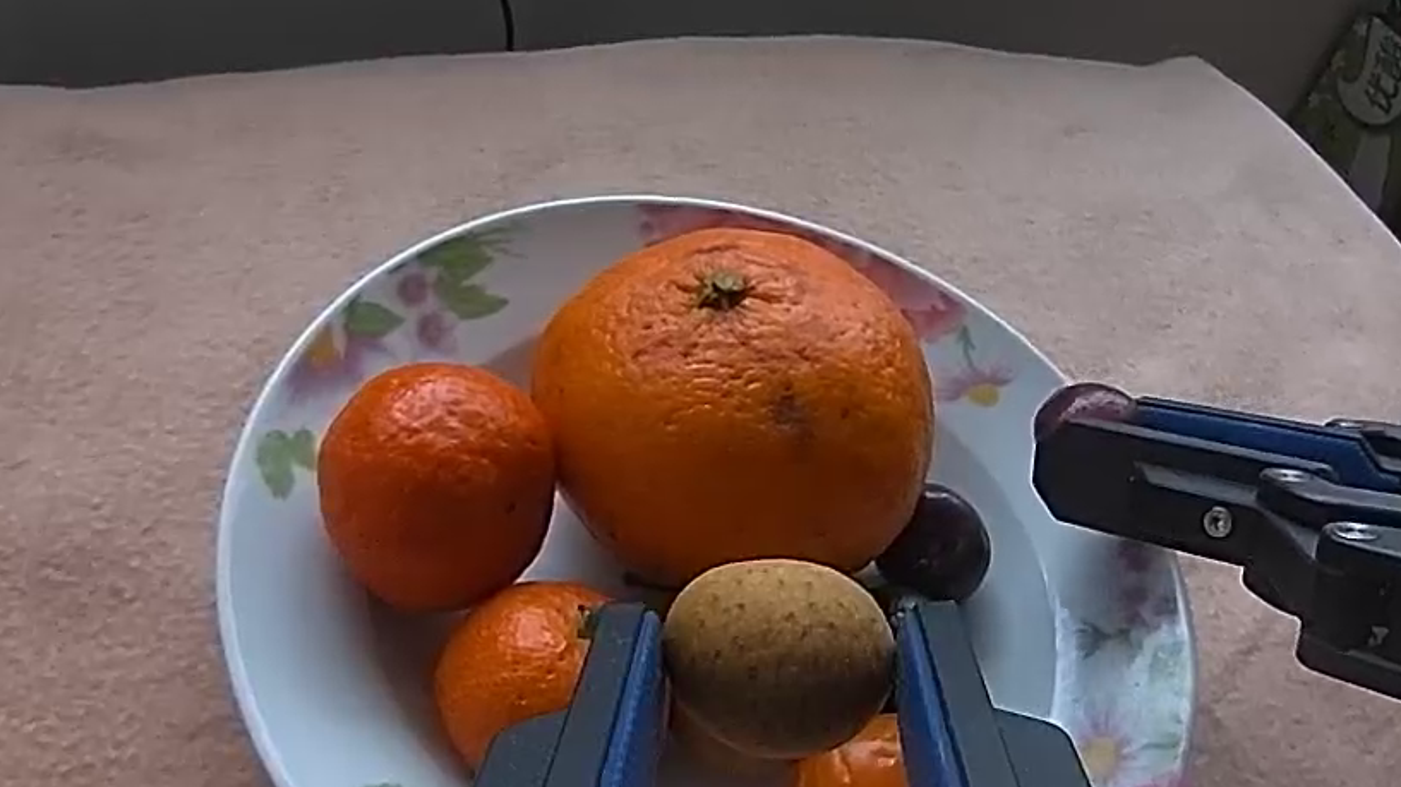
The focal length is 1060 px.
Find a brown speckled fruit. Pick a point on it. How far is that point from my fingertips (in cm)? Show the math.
Where the fingertips would meet: pixel (778, 638), depth ≈ 13.1 cm
Brown speckled fruit: pixel (777, 650), depth ≈ 11.5 cm
Ahead = object depth − fingertip depth = 11.5 − 13.1 = -1.6 cm
Right of the fingertips ≈ 0.0 cm
Down from the fingertips ≈ -0.3 cm
Distance = √(ahead² + right² + down²) = √((-1.6)² + 0.0² + (-0.3)²) = 1.6 cm
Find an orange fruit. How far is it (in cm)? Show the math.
Pixel: (729, 388)
Edges: (548, 417), (931, 391)
Size in pixels = √((931 − 548)² + (417 − 391)²) = 384 px
True size ≈ 6.6 cm
Distance from the camera = focal length × true size / size in pixels = 1060 × 6.6 / 384 = 18.2 cm
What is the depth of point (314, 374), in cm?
17.9
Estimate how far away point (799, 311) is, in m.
0.177
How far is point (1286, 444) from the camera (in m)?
0.182
